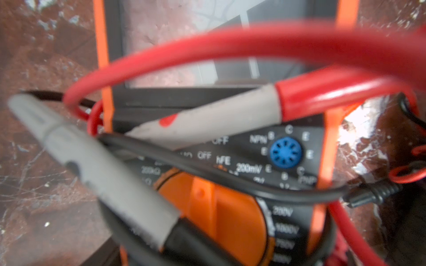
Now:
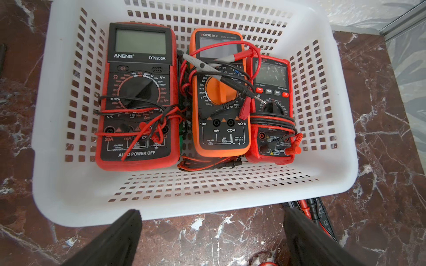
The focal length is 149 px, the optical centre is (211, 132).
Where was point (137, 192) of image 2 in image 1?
out of view
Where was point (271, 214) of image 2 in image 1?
out of view
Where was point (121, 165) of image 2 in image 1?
out of view
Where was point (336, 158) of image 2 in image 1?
out of view
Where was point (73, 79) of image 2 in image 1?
out of view
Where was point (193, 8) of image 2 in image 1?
out of view
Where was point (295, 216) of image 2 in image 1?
on the gripper
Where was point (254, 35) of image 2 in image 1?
out of view
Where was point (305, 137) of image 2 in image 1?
out of view
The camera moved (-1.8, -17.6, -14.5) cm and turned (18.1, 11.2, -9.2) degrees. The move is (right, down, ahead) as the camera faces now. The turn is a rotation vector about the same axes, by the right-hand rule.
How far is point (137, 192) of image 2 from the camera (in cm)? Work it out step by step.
Same point in image 1: out of view, so can't triangulate
Estimated depth ~ 16.4 cm
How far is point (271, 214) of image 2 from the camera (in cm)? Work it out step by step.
Same point in image 1: out of view, so can't triangulate
Estimated depth ~ 26.8 cm
